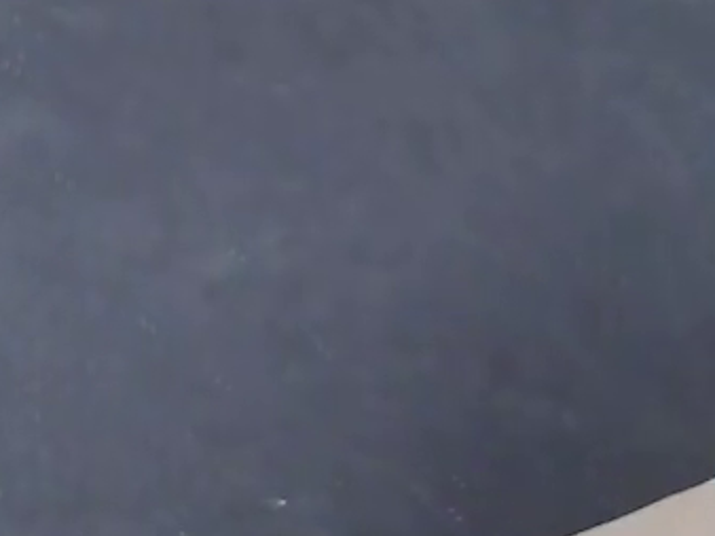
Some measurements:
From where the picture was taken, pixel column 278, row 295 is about 37 cm away.
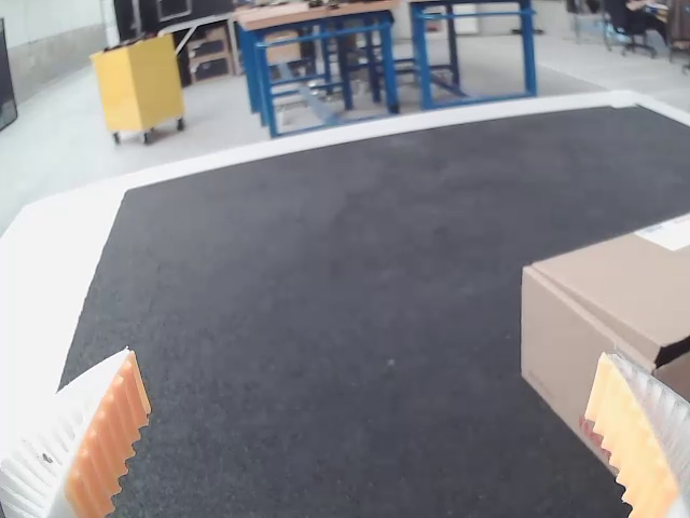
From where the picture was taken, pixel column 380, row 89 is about 423 cm away.
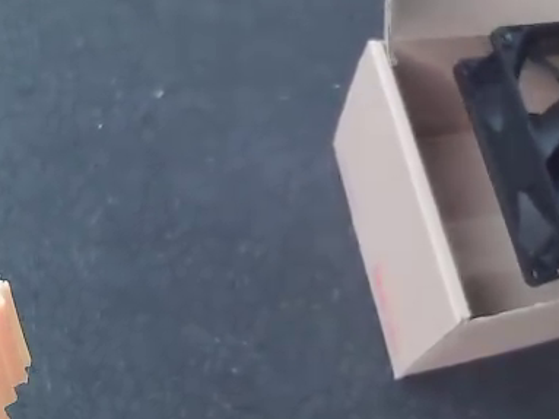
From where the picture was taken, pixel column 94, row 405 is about 34 cm away.
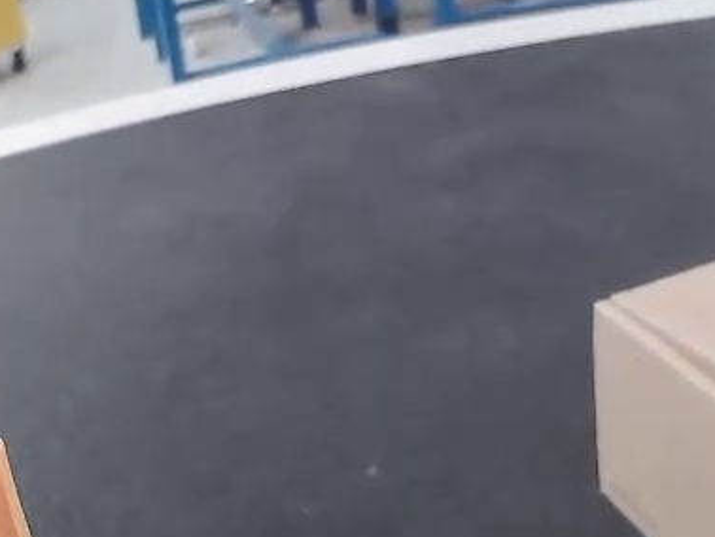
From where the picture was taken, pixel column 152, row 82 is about 384 cm away.
